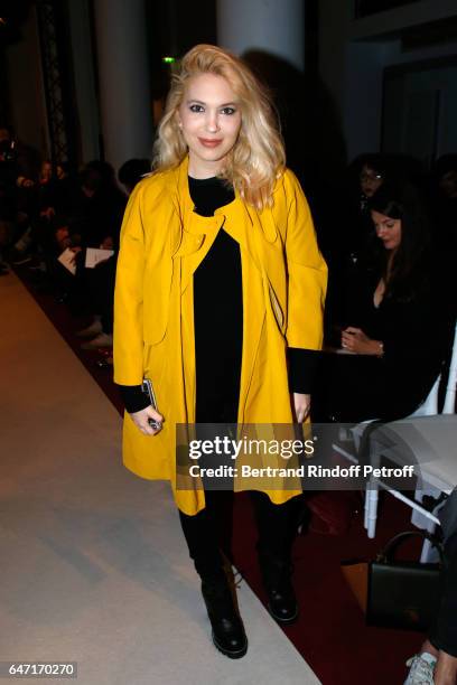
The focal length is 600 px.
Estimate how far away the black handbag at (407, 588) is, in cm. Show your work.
Opposite edges: (405, 531), (405, 630)
Actual span ≈ 27.8 cm
Apparent span = 630 - 531 = 99 px
Depth = focal length × actual span / apparent span = 600 × 27.8 / 99 = 168.5 cm
